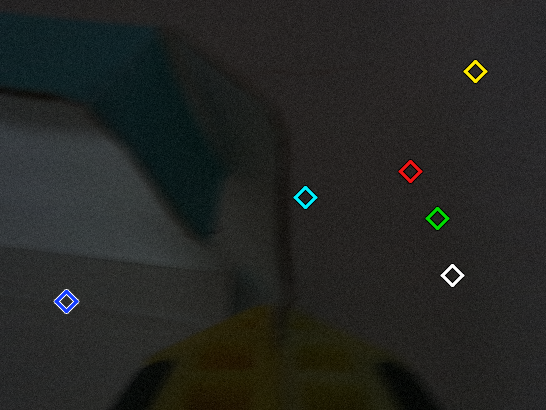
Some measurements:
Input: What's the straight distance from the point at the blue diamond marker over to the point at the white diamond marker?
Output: ~7.9 inches
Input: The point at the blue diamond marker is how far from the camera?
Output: Roughly 6.7 inches from the viewpoint.
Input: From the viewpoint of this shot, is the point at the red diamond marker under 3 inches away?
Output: no
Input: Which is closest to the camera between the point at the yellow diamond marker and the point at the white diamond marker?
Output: The point at the white diamond marker.
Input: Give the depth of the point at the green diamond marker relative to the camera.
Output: That's 7.2 inches.
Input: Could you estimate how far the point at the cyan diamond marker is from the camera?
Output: Somewhere near 7.3 inches.
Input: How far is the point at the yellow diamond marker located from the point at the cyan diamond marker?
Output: Estimated: 5.5 inches.
